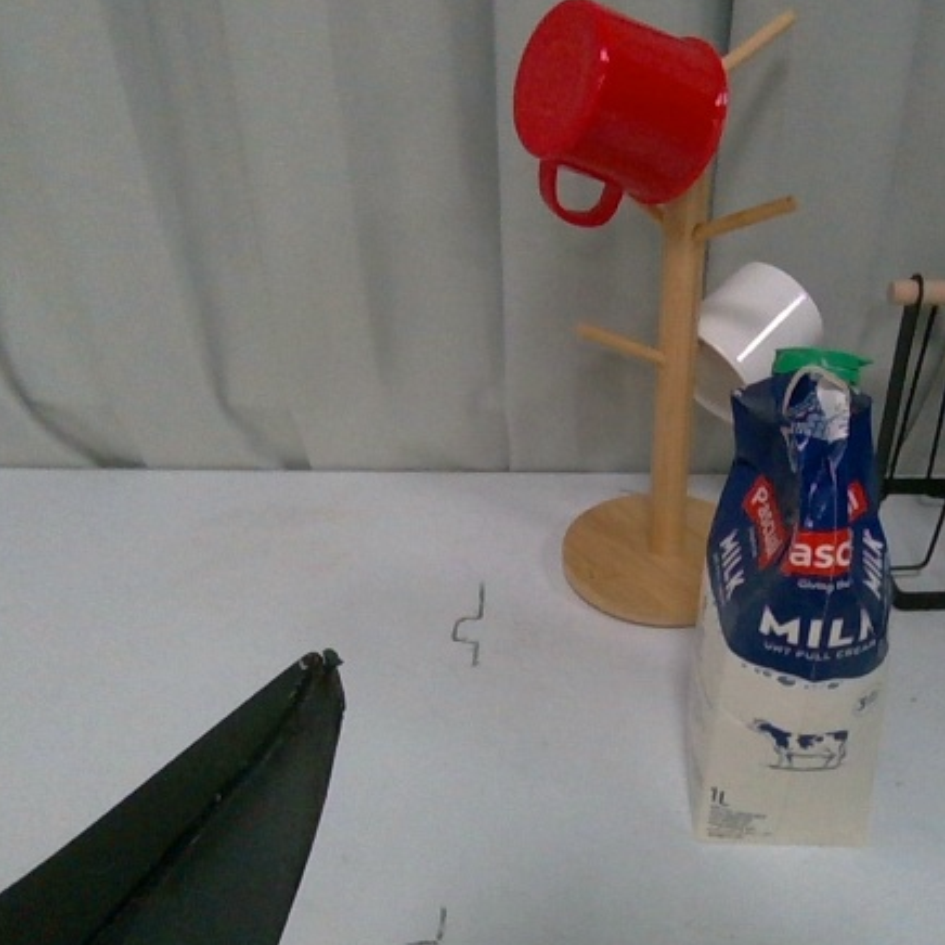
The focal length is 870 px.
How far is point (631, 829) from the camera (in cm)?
38.0
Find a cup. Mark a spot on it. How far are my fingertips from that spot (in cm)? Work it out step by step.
Where the fingertips would meet: at (676, 662), depth ≈ 10.2 cm
Cup: at (616, 96), depth ≈ 34.3 cm
Forward = object depth - fingertip depth = 34.3 - 10.2 = 24.1 cm
Right of the fingertips ≈ -0.3 cm
Down from the fingertips ≈ -17.4 cm
Total distance = √(forward² + right² + down²) = √(24.1² + (-0.3)² + (-17.4)²) = 29.7 cm
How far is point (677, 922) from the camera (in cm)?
34.3
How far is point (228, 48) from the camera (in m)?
0.443
